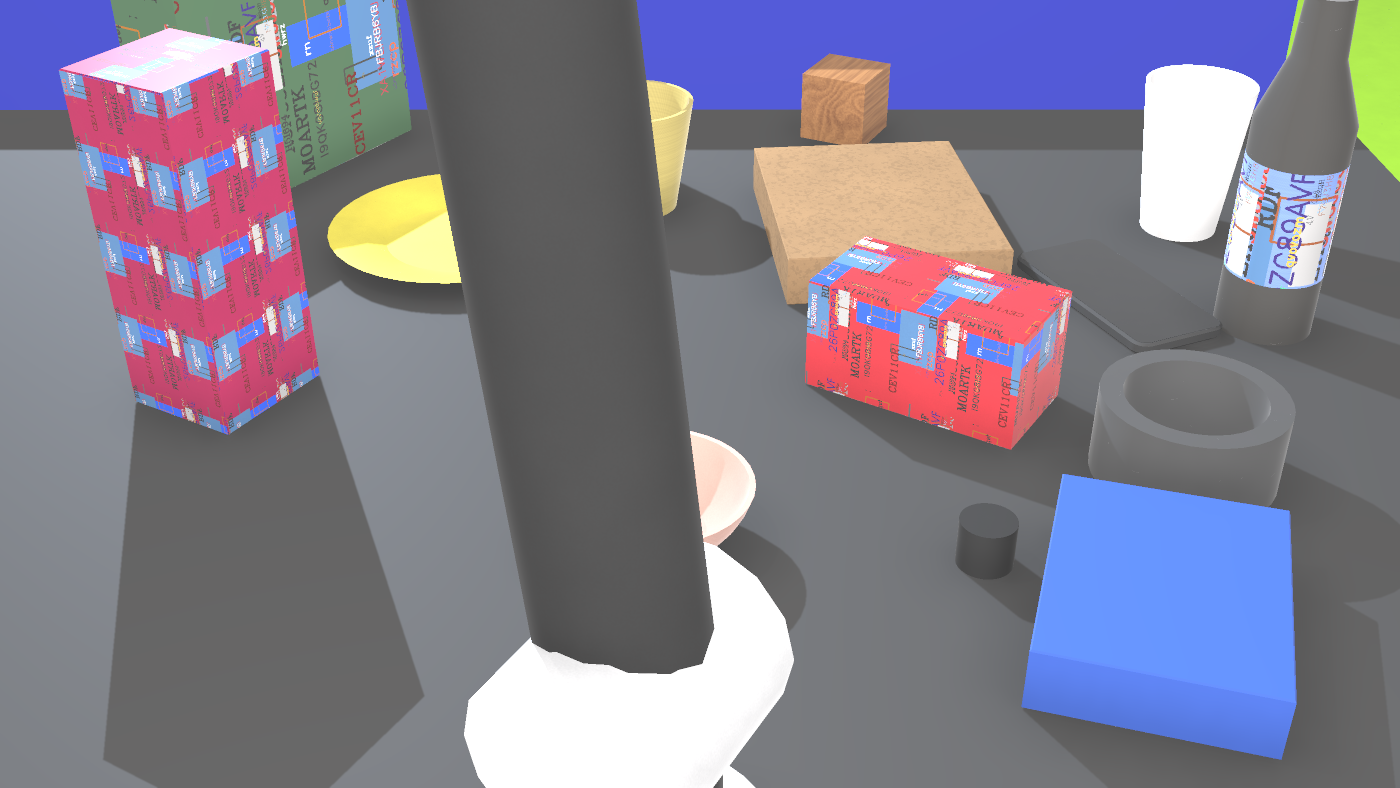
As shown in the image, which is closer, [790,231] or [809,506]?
[809,506]

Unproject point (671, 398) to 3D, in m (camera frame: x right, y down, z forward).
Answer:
(-0.009, 0.001, 0.463)

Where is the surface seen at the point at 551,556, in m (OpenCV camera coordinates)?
(-0.046, 0.051, 0.475)

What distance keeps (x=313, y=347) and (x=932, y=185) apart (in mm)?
447

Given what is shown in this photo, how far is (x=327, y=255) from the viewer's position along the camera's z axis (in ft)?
3.502

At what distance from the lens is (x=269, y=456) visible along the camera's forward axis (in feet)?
2.802

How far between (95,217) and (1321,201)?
70.4cm

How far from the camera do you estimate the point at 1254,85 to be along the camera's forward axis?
1.043 m

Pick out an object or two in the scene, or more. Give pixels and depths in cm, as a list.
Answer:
- box (872, 202): 105.9 cm
- block (844, 100): 121.4 cm

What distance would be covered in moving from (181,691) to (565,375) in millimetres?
349

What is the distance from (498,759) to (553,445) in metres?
0.129

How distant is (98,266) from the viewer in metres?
1.054

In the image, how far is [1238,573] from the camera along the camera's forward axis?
0.708 metres

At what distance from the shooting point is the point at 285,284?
0.881 m

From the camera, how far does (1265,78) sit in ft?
4.732

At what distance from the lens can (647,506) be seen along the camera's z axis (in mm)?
467

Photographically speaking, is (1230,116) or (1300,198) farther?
(1230,116)
